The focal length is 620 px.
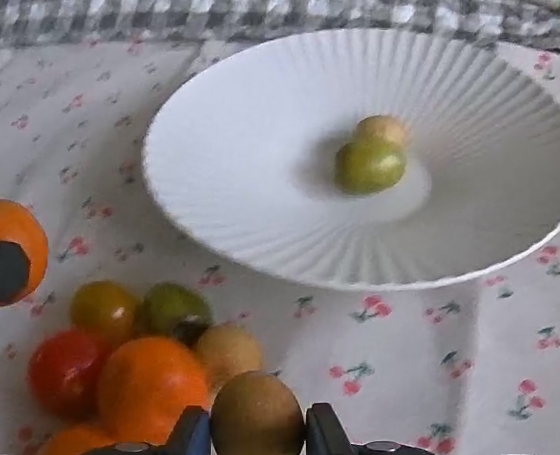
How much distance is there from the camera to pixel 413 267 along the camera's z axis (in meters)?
0.240

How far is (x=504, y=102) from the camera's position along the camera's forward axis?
0.320 meters

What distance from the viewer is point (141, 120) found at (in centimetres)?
38.7

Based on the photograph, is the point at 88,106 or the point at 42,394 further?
the point at 88,106

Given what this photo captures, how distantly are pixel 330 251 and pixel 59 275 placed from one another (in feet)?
0.443

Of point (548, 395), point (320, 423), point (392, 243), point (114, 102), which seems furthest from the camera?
point (114, 102)

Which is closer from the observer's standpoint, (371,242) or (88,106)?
(371,242)

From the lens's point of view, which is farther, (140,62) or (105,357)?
(140,62)

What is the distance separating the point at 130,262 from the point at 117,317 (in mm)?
52

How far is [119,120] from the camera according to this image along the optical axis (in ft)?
1.285

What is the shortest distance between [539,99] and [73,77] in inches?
13.08

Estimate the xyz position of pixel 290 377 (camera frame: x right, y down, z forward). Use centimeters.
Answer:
(0.4, 5.9, 23.9)

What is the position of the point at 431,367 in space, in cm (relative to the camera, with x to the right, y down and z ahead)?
(6.0, 5.5, 23.7)

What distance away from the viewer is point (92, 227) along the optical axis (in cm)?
31.7

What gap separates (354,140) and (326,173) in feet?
0.092

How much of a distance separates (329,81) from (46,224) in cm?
18.1

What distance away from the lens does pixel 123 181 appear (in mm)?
342

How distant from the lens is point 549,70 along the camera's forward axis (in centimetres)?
36.3

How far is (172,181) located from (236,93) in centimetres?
8.7

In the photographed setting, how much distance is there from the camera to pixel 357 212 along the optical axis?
11.89 inches

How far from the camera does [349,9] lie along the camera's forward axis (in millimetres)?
423

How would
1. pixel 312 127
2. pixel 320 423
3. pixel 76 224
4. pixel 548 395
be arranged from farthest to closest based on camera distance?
pixel 312 127, pixel 76 224, pixel 548 395, pixel 320 423

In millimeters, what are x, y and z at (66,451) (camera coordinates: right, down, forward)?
(-73, 76, 193)
